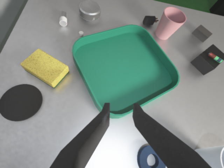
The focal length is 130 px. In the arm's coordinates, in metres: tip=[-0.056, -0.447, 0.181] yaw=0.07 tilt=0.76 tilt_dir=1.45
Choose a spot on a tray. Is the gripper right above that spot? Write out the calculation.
Tray: pixel (123, 68)
Going straight down, the gripper lands at: (99, 130)
Gap right in the picture ≈ 0.075 m
Gap up in the picture ≈ 0.207 m
Picture right, in the arm's axes = (cos(yaw), sin(yaw)) = (cos(0.07), sin(0.07)) = (0.998, 0.070)
Picture up, in the arm's axes = (-sin(yaw), cos(yaw)) = (-0.070, 0.998)
Move = gap right × picture right + gap up × picture up = 0.075 × (0.998, 0.070) + 0.207 × (-0.070, 0.998) = (0.060, 0.212) m
Target = tip + move = (-0.056, -0.447) + (0.060, 0.212) = (0.004, -0.235) m
Length of the move = √(0.060² + 0.212²) = 0.220 m
Lined up (within 0.02 m)? 0.220 ≥ 0.02, so no
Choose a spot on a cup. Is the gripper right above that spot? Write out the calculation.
Cup: pixel (213, 155)
Going straight down, the gripper lands at: (99, 130)
Gap right in the picture ≈ 0.265 m
Gap up in the picture ≈ -0.054 m
Picture right, in the arm's axes = (cos(yaw), sin(yaw)) = (cos(0.07), sin(0.07)) = (0.998, 0.070)
Picture up, in the arm's axes = (-sin(yaw), cos(yaw)) = (-0.070, 0.998)
Move = gap right × picture right + gap up × picture up = 0.265 × (0.998, 0.070) + (-0.054) × (-0.070, 0.998) = (0.268, -0.035) m
Target = tip + move = (-0.056, -0.447) + (0.268, -0.035) = (0.212, -0.482) m
Length of the move = √(0.268² + (-0.035)²) = 0.270 m
Lined up (within 0.02 m)? 0.270 ≥ 0.02, so no
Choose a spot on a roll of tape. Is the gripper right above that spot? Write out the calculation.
Roll of tape: pixel (144, 157)
Going straight down, the gripper lands at: (99, 130)
Gap right in the picture ≈ 0.117 m
Gap up in the picture ≈ -0.062 m
Picture right, in the arm's axes = (cos(yaw), sin(yaw)) = (cos(0.07), sin(0.07)) = (0.998, 0.070)
Picture up, in the arm's axes = (-sin(yaw), cos(yaw)) = (-0.070, 0.998)
Move = gap right × picture right + gap up × picture up = 0.117 × (0.998, 0.070) + (-0.062) × (-0.070, 0.998) = (0.121, -0.054) m
Target = tip + move = (-0.056, -0.447) + (0.121, -0.054) = (0.065, -0.501) m
Length of the move = √(0.121² + (-0.054)²) = 0.133 m
Lined up (within 0.02 m)? 0.133 ≥ 0.02, so no
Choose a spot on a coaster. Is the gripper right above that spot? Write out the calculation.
Coaster: pixel (20, 102)
Going straight down, the gripper lands at: (99, 130)
Gap right in the picture ≈ -0.214 m
Gap up in the picture ≈ 0.064 m
Picture right, in the arm's axes = (cos(yaw), sin(yaw)) = (cos(0.07), sin(0.07)) = (0.998, 0.070)
Picture up, in the arm's axes = (-sin(yaw), cos(yaw)) = (-0.070, 0.998)
Move = gap right × picture right + gap up × picture up = -0.214 × (0.998, 0.070) + 0.064 × (-0.070, 0.998) = (-0.218, 0.049) m
Target = tip + move = (-0.056, -0.447) + (-0.218, 0.049) = (-0.274, -0.398) m
Length of the move = √((-0.218)² + 0.049²) = 0.223 m
Lined up (within 0.02 m)? 0.223 ≥ 0.02, so no
